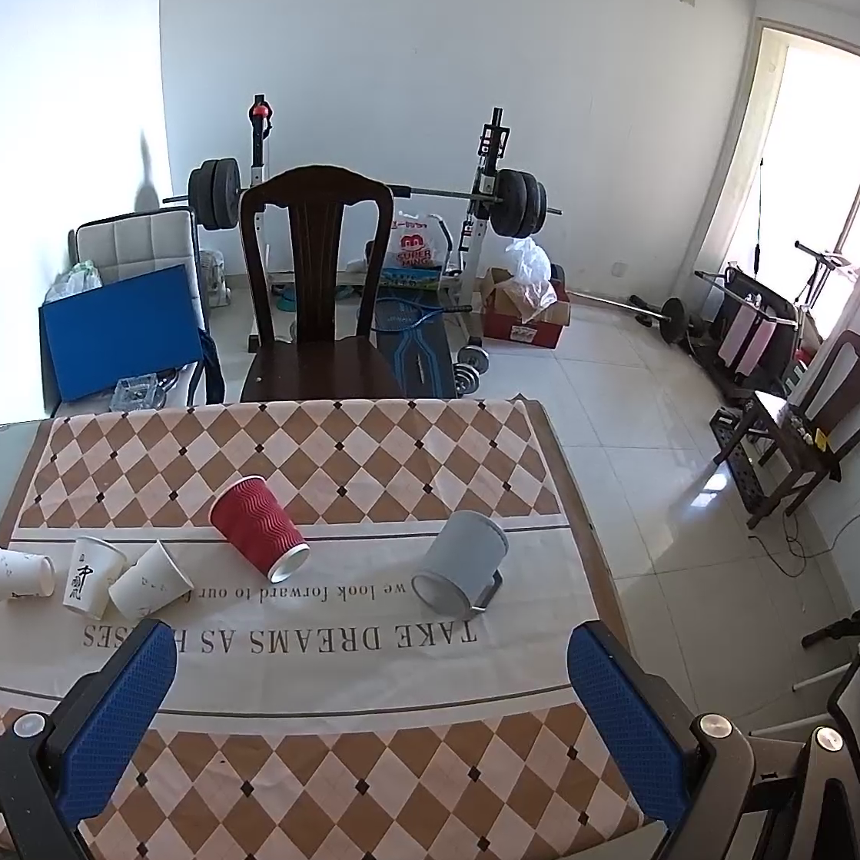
Input: Report the longest visible dimension of the red cup @ (248,516).
a) 133 millimetres
b) 208 millimetres
Output: a)
Input: Judging by the image, how wide do you think the red cup @ (248,516) is?
a) 44 millimetres
b) 75 millimetres
Output: b)
Input: Measure the straight-line distance from the small white cup @ (154,582) to the red cup @ (248,516).
a) 202 millimetres
b) 95 millimetres
c) 138 millimetres
Output: c)
Input: How far is the red cup @ (248,516) from me, looking through this camera?
a) 544 millimetres
b) 1115 millimetres
Output: a)
